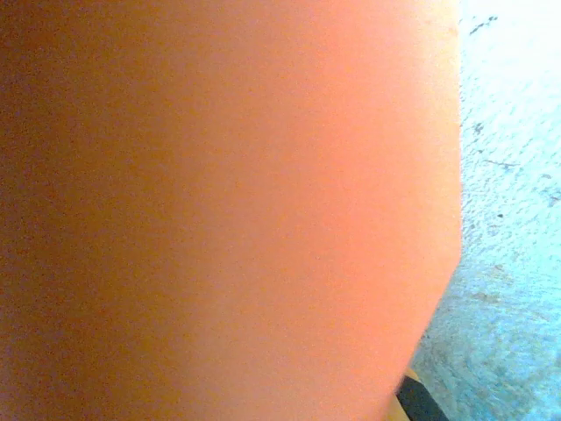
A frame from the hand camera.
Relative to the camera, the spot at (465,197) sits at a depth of 64 mm.
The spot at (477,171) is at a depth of 62 mm.
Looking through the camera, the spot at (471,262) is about 65 mm away.
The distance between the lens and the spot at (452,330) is 69 mm.
